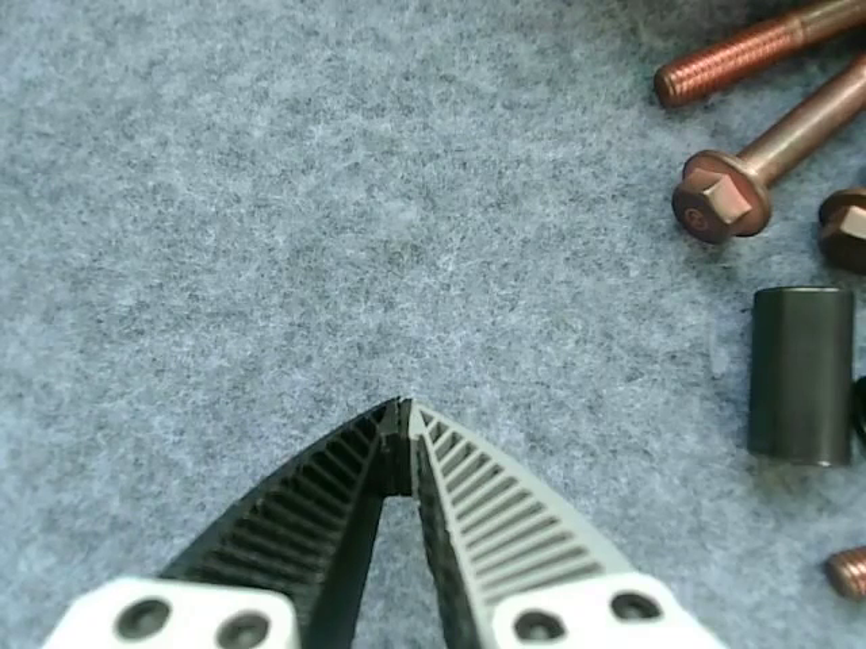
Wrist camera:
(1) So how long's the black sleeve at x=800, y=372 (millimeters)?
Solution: 33 mm
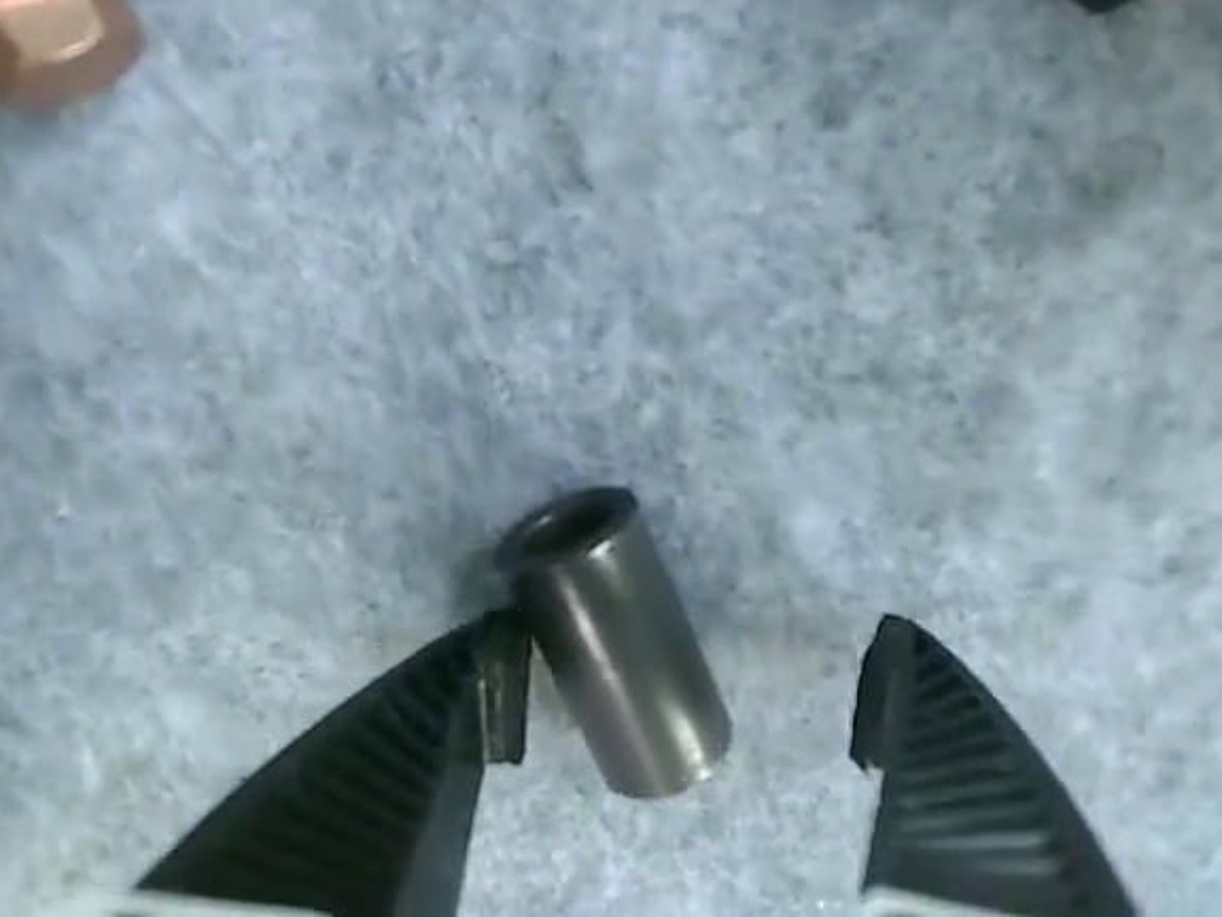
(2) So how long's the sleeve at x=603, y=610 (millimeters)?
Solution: 40 mm
